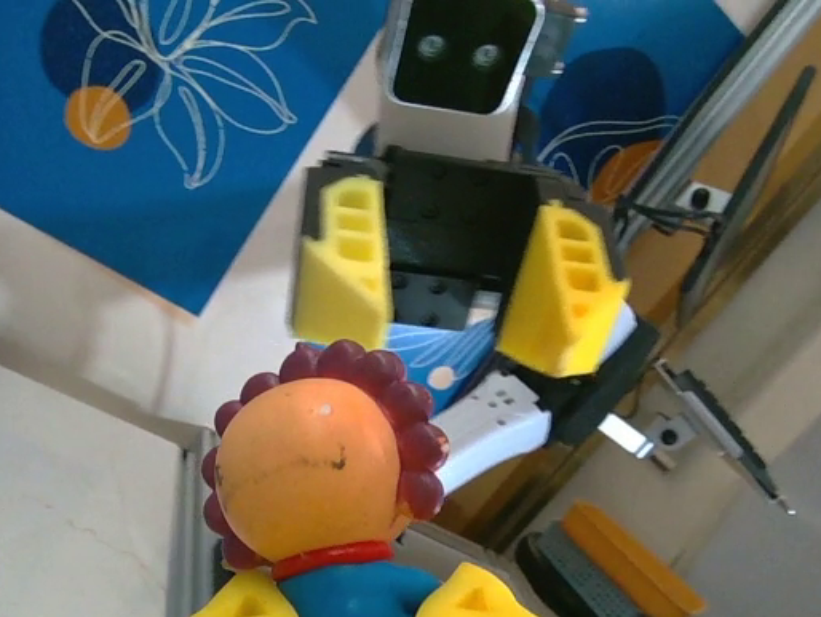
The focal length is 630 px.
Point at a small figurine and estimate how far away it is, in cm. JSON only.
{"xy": [320, 472], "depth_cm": 8.0}
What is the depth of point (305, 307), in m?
0.193
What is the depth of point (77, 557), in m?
0.497
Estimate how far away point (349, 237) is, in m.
0.190
